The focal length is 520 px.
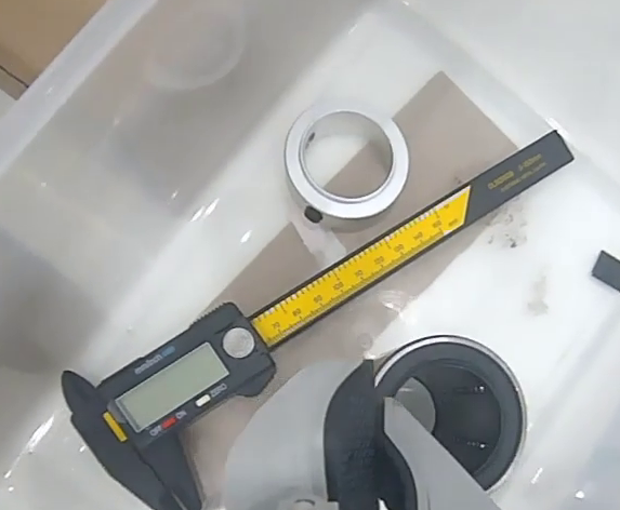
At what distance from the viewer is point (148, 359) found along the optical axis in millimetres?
195

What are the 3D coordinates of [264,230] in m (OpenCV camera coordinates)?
(-0.018, -0.009, 0.226)

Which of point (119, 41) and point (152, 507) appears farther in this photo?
point (152, 507)

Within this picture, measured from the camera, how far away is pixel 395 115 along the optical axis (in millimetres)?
244

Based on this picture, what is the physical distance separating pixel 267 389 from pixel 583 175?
173 mm

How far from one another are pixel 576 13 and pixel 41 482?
0.290 meters

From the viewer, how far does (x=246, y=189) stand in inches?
9.08

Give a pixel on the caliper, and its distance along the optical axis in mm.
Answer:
(340, 282), 214 mm

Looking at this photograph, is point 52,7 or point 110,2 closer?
point 110,2

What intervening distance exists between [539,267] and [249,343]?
13.2 cm

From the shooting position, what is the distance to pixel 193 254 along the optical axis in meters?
0.223

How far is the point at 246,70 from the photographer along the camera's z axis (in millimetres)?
199

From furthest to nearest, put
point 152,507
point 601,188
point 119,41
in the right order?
point 601,188 > point 152,507 > point 119,41

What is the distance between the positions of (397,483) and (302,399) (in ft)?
0.094

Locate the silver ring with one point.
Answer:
(344, 165)

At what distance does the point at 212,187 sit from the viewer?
22.8 cm

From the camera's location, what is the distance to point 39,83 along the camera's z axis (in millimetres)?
134

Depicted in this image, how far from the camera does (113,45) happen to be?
13.9 cm

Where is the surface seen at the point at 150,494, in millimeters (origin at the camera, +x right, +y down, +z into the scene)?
(-61, 88, 186)
